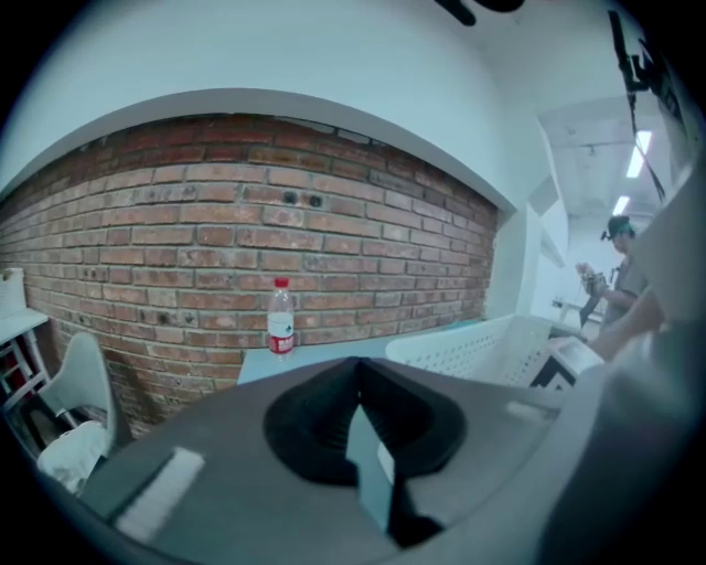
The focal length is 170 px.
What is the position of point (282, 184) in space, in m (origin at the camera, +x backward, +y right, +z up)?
(-0.402, -0.195, 0.255)

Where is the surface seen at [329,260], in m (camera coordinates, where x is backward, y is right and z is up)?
(-0.488, -0.074, 0.050)

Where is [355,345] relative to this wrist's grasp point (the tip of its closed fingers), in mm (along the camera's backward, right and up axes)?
(-431, -3, -178)

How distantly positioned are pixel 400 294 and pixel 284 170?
556 mm

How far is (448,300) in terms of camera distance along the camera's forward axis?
0.727m

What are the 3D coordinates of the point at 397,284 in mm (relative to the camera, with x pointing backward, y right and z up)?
(-595, 157, -23)

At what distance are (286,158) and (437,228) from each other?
0.599 m

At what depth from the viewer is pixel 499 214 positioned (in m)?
0.811

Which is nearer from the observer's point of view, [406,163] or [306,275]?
[306,275]

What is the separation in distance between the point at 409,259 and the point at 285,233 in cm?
43.3

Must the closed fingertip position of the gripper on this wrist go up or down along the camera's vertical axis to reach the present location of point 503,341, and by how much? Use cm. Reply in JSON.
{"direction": "down", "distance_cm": 8.3}

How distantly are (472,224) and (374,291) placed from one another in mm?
639

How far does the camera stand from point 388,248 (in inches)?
21.93

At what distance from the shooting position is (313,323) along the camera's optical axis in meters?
0.500

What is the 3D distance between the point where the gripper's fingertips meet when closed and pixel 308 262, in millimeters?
394

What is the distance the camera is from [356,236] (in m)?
0.507

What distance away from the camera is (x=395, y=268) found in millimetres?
579

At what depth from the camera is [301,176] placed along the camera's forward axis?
16.35 inches

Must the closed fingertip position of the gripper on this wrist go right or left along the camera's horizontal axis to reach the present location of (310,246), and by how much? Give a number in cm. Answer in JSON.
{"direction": "left", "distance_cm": 13.2}

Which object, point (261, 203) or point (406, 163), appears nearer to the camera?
point (261, 203)

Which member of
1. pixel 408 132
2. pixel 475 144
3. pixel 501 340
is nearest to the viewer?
pixel 501 340

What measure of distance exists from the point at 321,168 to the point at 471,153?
1.864 feet

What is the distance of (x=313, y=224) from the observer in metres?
0.453

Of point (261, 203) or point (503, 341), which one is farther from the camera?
point (261, 203)

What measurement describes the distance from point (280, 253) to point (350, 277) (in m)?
0.219

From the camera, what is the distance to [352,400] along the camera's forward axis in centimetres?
9.4

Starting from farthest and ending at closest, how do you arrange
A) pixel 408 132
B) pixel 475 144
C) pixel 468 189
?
pixel 468 189, pixel 475 144, pixel 408 132
